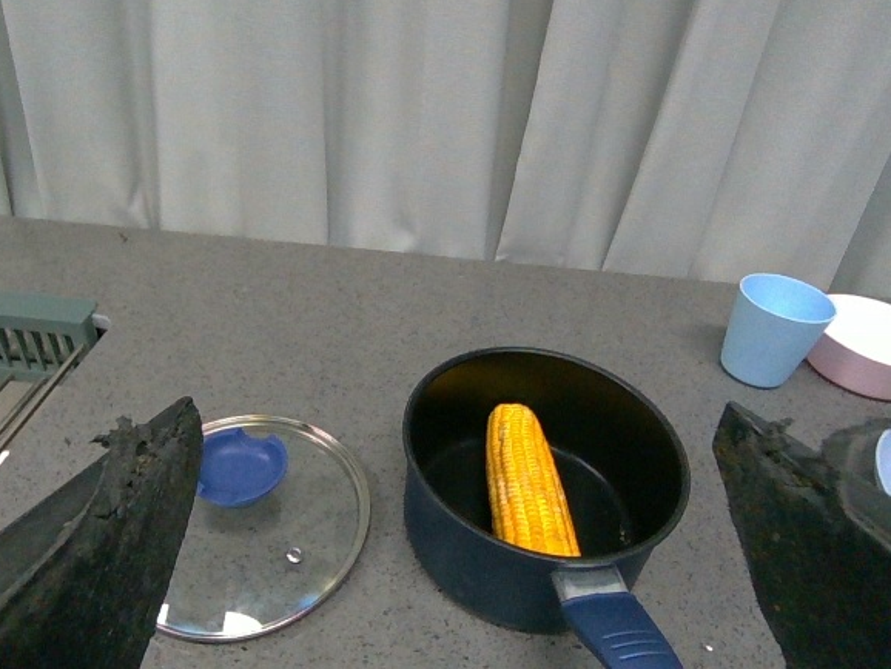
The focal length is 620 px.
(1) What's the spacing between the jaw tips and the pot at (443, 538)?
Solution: around 26.4 cm
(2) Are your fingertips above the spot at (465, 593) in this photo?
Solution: yes
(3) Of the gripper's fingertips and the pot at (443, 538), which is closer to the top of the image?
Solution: the gripper's fingertips
